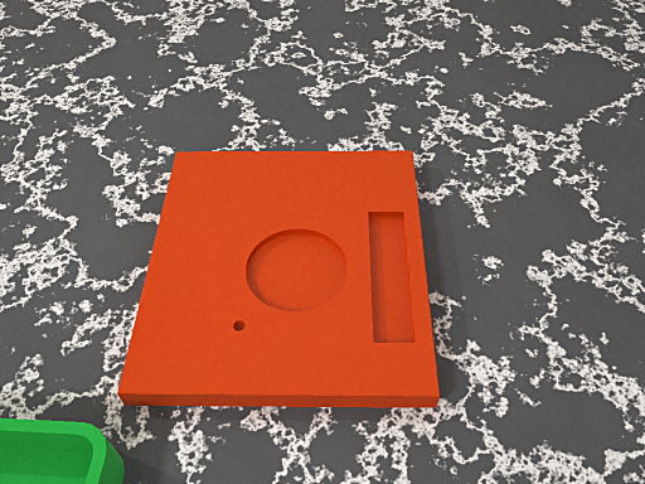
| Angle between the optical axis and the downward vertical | 39 degrees |
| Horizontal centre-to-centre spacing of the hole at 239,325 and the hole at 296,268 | 2 in |
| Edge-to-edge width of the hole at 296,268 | 2 in |
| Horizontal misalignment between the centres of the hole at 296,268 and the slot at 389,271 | 2 in |
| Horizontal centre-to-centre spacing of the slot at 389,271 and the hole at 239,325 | 3 in |
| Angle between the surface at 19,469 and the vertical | 90 degrees |
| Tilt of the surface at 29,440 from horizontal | 90 degrees |
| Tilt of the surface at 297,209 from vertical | 90 degrees |
